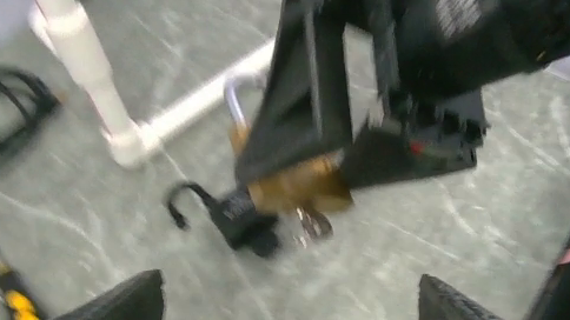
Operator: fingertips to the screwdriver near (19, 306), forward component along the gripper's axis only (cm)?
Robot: 13.3 cm
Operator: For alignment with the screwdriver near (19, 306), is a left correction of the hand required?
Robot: yes
